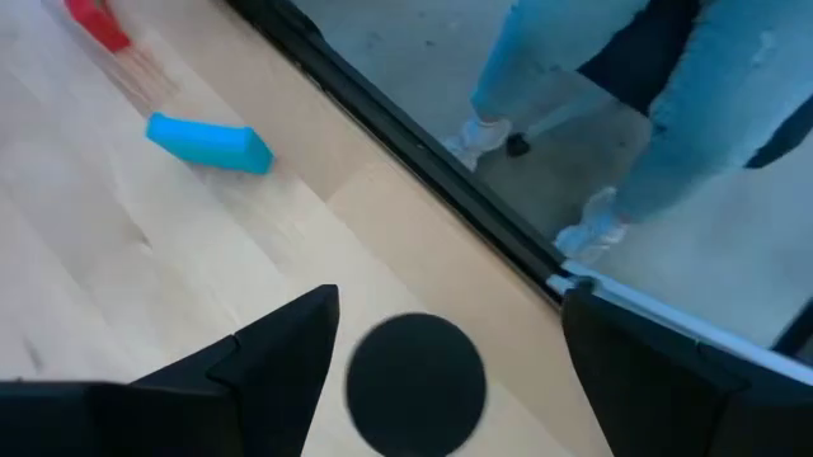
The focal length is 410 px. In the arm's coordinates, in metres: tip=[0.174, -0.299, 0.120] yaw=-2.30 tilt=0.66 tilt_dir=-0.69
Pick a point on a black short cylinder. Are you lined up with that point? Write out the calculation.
Black short cylinder: pixel (416, 384)
Where the gripper would land if lowered straight down: (444, 315)
Offset right in the image: about -0.010 m
Offset up in the image: about -0.022 m
Image right, in the arm's axes = (cos(yaw), sin(yaw)) = (cos(-2.30), sin(-2.30)) = (-0.666, -0.746)
Image up, in the arm's axes = (-sin(yaw), cos(yaw)) = (0.746, -0.666)
Move = offset right * image right + offset up * image up = -0.010 * (-0.666, -0.746) + (-0.022) * (0.746, -0.666) = (-0.010, 0.022) m
Target = tip + move = (0.174, -0.299) + (-0.010, 0.022) = (0.164, -0.277) m
Distance to move = sqrt((-0.010)^2 + 0.022^2) = 0.024 m
Lined up (within 0.02 m)? 0.024 >= 0.02, so no
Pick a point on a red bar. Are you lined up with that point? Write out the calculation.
Red bar: pixel (94, 23)
Where the gripper would land if lowered straight down: (444, 315)
Offset right in the image: about -0.221 m
Offset up in the image: about 0.199 m
Image right, in the arm's axes = (cos(yaw), sin(yaw)) = (cos(-2.30), sin(-2.30)) = (-0.666, -0.746)
Image up, in the arm's axes = (-sin(yaw), cos(yaw)) = (0.746, -0.666)
Move = offset right * image right + offset up * image up = -0.221 * (-0.666, -0.746) + 0.199 * (0.746, -0.666) = (0.296, 0.032) m
Target = tip + move = (0.174, -0.299) + (0.296, 0.032) = (0.470, -0.267) m
Distance to move = sqrt(0.296^2 + 0.032^2) = 0.298 m
Lined up (within 0.02 m)? 0.298 >= 0.02, so no
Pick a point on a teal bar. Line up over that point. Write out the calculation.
Teal bar: pixel (208, 140)
Where the gripper would land if lowered straight down: (444, 315)
Offset right in the image: about -0.125 m
Offset up in the image: about 0.103 m
Image right, in the arm's axes = (cos(yaw), sin(yaw)) = (cos(-2.30), sin(-2.30)) = (-0.666, -0.746)
Image up, in the arm's axes = (-sin(yaw), cos(yaw)) = (0.746, -0.666)
Move = offset right * image right + offset up * image up = -0.125 * (-0.666, -0.746) + 0.103 * (0.746, -0.666) = (0.160, 0.025) m
Target = tip + move = (0.174, -0.299) + (0.160, 0.025) = (0.334, -0.274) m
Distance to move = sqrt(0.160^2 + 0.025^2) = 0.162 m
Lined up to begin with (within 0.02 m)? 0.162 >= 0.02, so no
